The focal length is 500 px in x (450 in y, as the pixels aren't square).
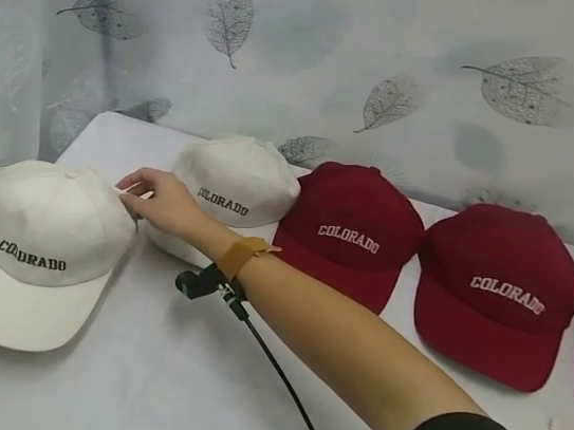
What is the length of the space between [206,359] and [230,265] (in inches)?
6.36

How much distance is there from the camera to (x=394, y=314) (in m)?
0.716

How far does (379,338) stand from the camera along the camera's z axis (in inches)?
17.89

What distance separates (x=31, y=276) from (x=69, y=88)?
0.386m

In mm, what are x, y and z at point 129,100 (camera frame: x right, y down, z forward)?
(-267, -219, 816)

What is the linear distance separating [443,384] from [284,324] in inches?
5.33

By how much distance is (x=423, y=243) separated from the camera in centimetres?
76.0

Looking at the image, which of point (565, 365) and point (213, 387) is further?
point (565, 365)

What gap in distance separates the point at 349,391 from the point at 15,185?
0.386 metres

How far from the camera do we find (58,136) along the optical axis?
0.778 m

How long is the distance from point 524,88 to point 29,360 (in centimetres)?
71.2

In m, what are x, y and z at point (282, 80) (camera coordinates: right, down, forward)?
(-0.006, -0.220, 0.737)

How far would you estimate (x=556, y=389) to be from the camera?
698 millimetres

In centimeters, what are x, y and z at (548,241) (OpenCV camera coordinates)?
(30.3, 3.0, 70.4)

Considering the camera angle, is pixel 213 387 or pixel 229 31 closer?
pixel 213 387

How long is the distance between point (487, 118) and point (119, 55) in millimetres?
537

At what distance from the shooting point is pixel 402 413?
1.404 ft

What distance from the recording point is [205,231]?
542 millimetres

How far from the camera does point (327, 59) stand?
69.5 cm

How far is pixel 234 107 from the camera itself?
0.789 metres
